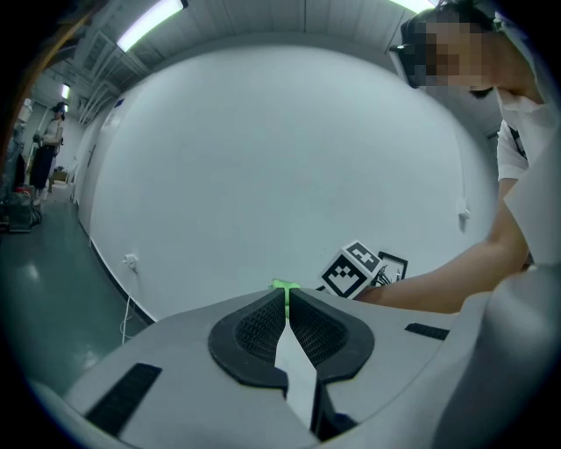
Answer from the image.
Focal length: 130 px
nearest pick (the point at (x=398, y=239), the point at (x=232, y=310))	the point at (x=232, y=310)
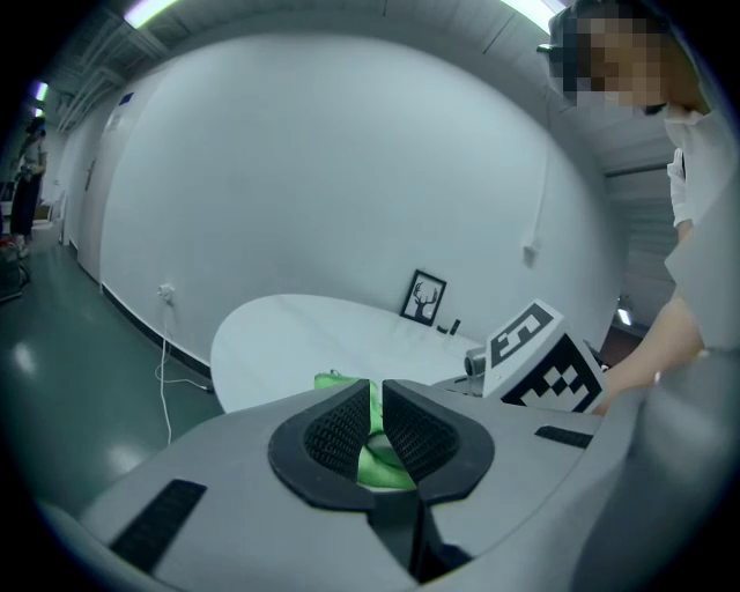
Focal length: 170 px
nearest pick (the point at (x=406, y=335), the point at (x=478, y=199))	the point at (x=406, y=335)
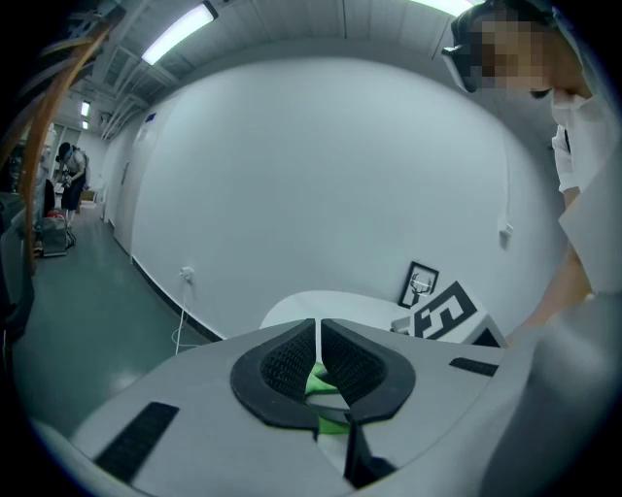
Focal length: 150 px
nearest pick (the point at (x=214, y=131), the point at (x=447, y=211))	the point at (x=447, y=211)
